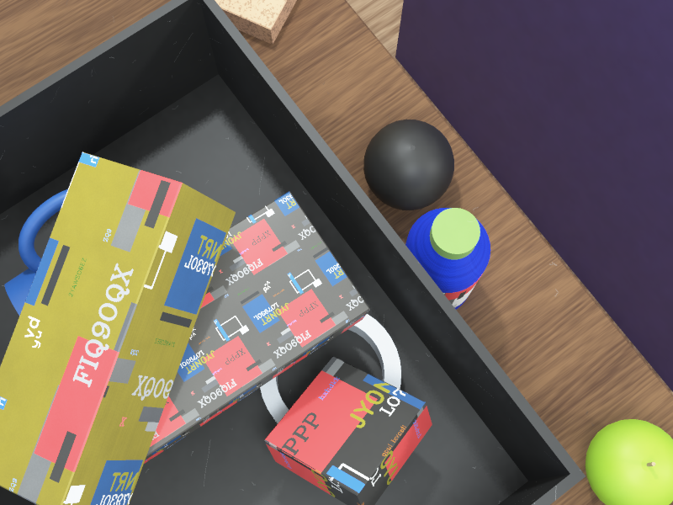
the bottle near <451, 250> / the ball near <409, 164> distance: 10.0 centimetres.
d(the spot at pixel <1, 433>, the spot at pixel <357, 348>): 26.1 centimetres.
the spot at pixel <17, 502> camera distance: 60.4 centimetres.
viewer distance to the bottle near <451, 250>: 56.6 centimetres.
deeper of the spot at pixel <23, 347> and the ball near <409, 164>: The ball near <409, 164>.
